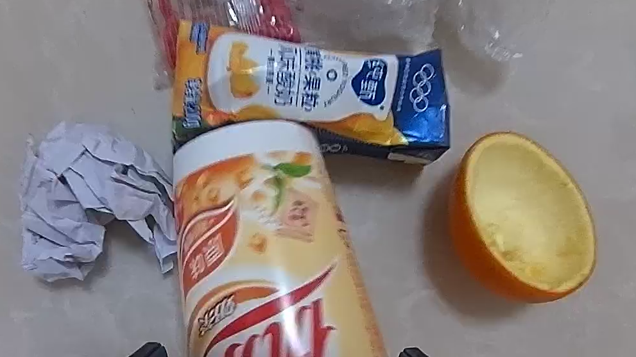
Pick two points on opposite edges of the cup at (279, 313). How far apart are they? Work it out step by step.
True span ≈ 4.8 cm
Edges: (185, 324), (369, 303)
Span in the image = √((369 - 185)² + (324 - 303)²) = 185 px
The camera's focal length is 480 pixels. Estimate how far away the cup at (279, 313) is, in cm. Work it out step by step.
Distance from the camera = focal length × true span / span in the image = 480 × 4.8 / 185 = 12.5 cm
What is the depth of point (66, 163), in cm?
16.4
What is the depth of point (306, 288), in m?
0.115
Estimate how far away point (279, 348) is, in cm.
10.8
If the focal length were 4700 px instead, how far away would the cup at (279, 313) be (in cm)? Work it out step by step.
Distance from the camera = focal length × true span / span in the image = 4700 × 4.8 / 185 = 121.9 cm
